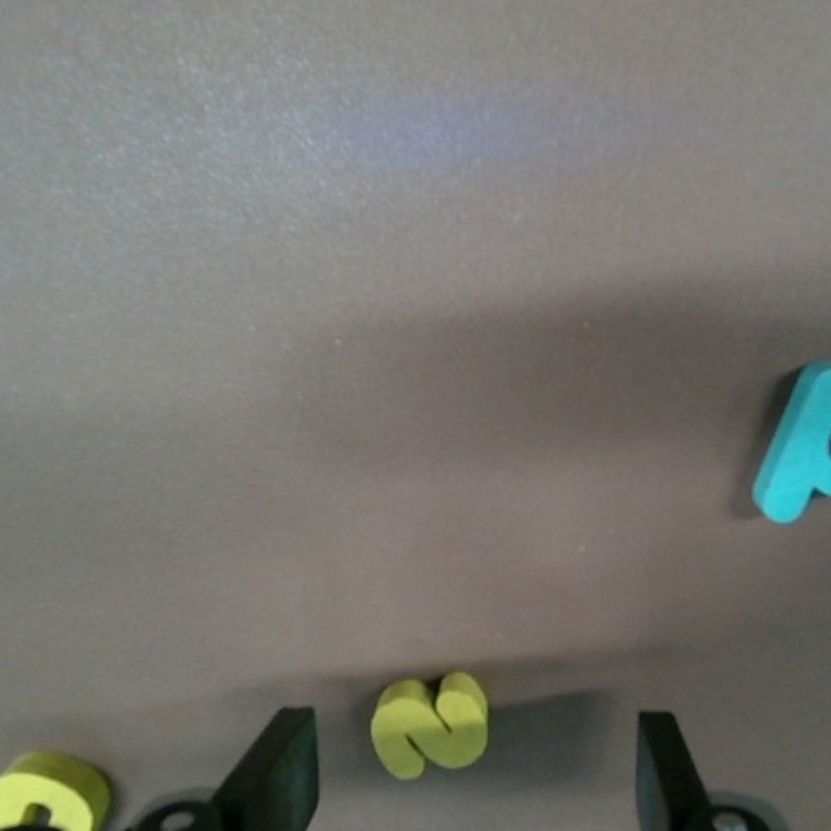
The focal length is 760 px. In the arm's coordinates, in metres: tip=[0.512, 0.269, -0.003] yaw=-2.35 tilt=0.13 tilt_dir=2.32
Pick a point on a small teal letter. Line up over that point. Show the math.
Small teal letter: at (796, 467)
Going straight down, the gripper lands at: (481, 746)
Gap right in the picture ≈ 0.063 m
Gap up in the picture ≈ 0.062 m
Picture right, in the arm's axes = (cos(yaw), sin(yaw)) = (cos(-2.35), sin(-2.35)) = (-0.703, -0.711)
Picture up, in the arm's axes = (-sin(yaw), cos(yaw)) = (0.711, -0.703)
Move = gap right × picture right + gap up × picture up = 0.063 × (-0.703, -0.711) + 0.062 × (0.711, -0.703) = (0.000, -0.088) m
Goal = tip + move = (0.512, 0.269) + (0.000, -0.088) = (0.512, 0.181) m
Distance to move = √(0.000² + (-0.088)²) = 0.088 m
Already lined up (within 0.02 m)? 0.088 ≥ 0.02, so no
